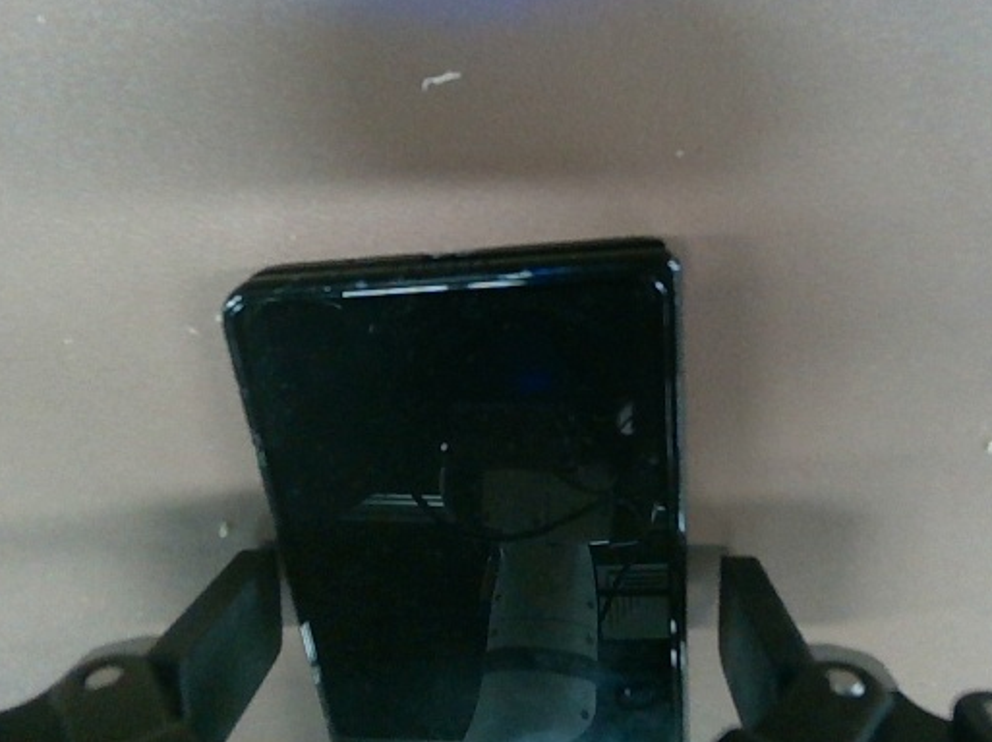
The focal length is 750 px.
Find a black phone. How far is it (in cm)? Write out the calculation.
Position in the image: (463, 414)
Endpoints: (271, 509), (681, 498)
Size in pixels = √((681 − 271)² + (509 − 498)²) = 410 px
Real size ≈ 7.0 cm
Depth = focal length × real size / size in pixels = 750 × 7.0 / 410 = 12.8 cm
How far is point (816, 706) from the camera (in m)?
0.10
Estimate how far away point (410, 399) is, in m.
0.12
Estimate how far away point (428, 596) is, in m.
0.13
